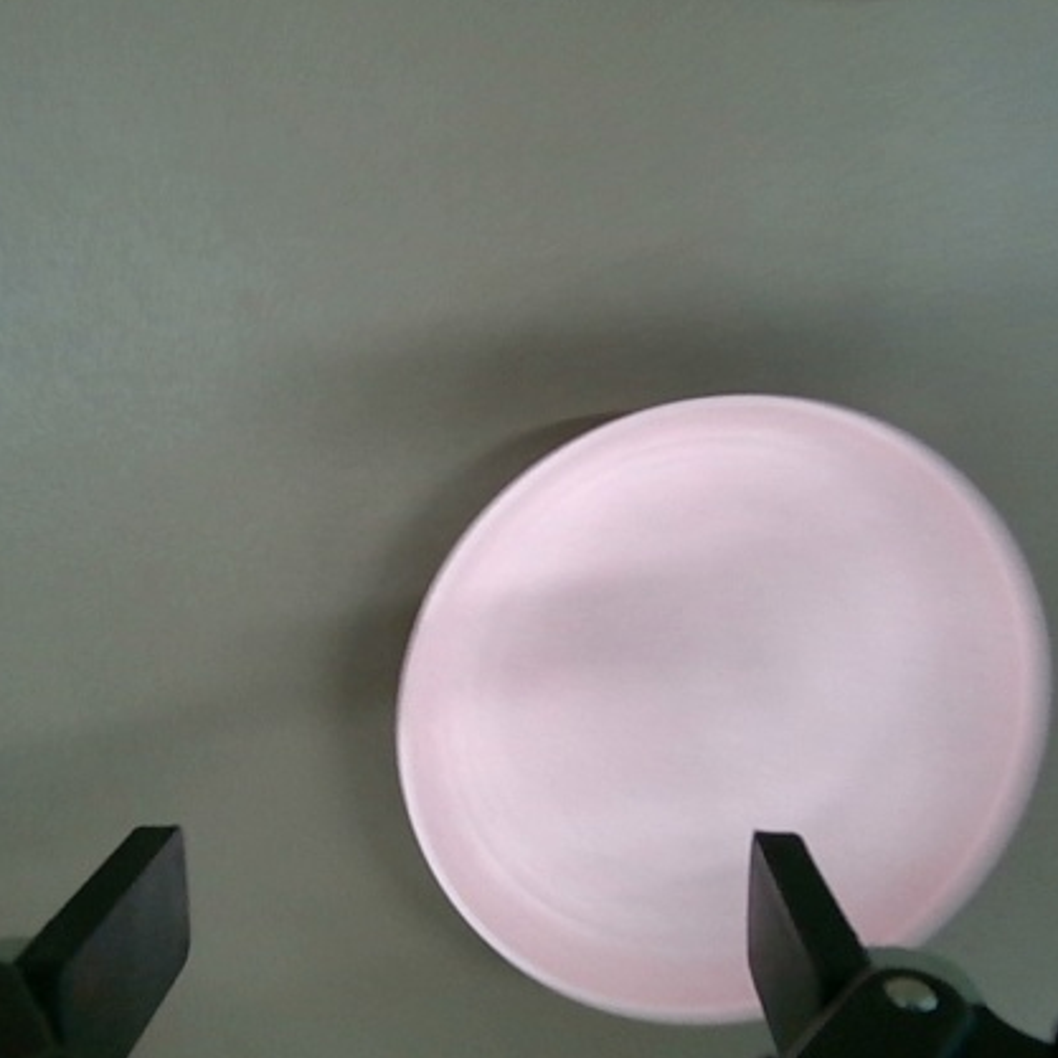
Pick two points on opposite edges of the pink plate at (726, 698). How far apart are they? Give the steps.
Real size ≈ 20.8 cm
Edge pixels: (420, 841), (1024, 563)
Size in the image = sqrt((1024 - 420)^2 + (841 - 563)^2) = 665 px
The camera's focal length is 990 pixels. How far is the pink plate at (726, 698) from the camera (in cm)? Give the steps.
Depth = focal length * real size / size in the image = 990 * 20.8 / 665 = 31.0 cm
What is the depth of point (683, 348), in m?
0.308
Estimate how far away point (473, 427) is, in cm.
30.2
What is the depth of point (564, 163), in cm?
29.2
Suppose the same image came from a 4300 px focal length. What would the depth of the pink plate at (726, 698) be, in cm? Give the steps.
Depth = focal length * real size / size in the image = 4300 * 20.8 / 665 = 134.5 cm
